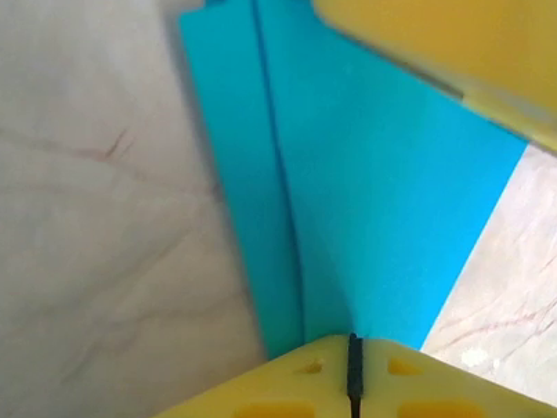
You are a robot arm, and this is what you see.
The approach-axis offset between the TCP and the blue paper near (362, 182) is 0.9 centimeters.
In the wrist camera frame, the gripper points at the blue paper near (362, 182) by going up.
